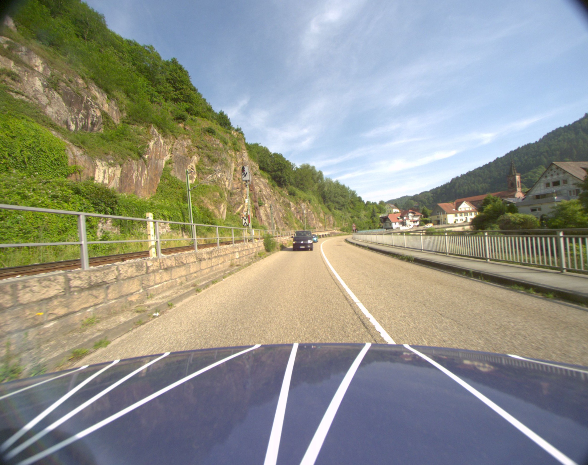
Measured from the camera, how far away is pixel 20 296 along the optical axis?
9.45 feet

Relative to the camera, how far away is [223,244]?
842 inches

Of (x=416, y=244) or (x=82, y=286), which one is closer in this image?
(x=82, y=286)

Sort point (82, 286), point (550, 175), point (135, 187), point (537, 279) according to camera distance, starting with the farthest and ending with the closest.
point (550, 175) → point (135, 187) → point (537, 279) → point (82, 286)

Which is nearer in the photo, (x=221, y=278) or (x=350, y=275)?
(x=221, y=278)

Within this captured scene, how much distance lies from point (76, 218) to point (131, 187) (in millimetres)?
14542

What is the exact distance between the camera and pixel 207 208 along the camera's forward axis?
28048 mm

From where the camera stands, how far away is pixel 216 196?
114 ft

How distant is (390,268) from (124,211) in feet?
56.8

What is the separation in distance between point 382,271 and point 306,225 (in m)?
66.3

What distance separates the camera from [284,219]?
65.8m

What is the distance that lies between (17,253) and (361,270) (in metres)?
14.3

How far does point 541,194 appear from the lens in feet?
160

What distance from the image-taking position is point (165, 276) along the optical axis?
580 cm

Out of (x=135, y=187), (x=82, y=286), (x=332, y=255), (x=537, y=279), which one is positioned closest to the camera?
(x=82, y=286)

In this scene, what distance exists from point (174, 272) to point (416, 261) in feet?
34.5

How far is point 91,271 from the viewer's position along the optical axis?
7.12 meters

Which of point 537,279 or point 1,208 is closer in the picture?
point 537,279

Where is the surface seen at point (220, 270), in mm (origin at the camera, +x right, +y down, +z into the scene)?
(-3188, 1672, 9353)

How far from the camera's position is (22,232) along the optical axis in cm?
973

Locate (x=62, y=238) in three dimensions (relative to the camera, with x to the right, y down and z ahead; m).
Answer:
(-12.25, 0.30, 11.48)

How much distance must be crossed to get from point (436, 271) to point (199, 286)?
29.7 feet

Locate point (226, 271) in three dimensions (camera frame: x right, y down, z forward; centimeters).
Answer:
(-313, 179, 994)
